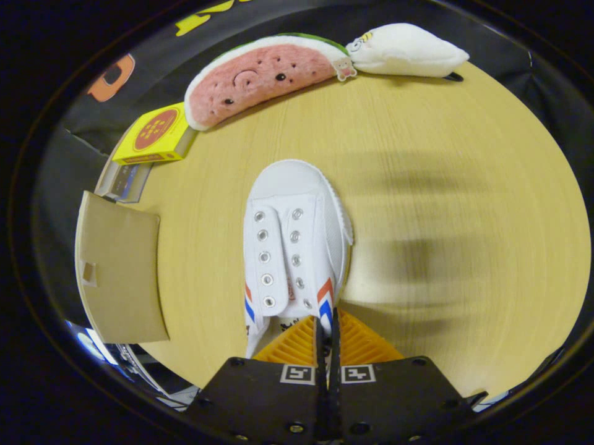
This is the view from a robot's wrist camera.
The distance from the camera to pixel (182, 221) is 26.4 cm.
The range from the camera to pixel (273, 112) is 25.8 cm.
The Euclidean distance from pixel (325, 140) to pixel (182, 221) measures 23.4 cm.
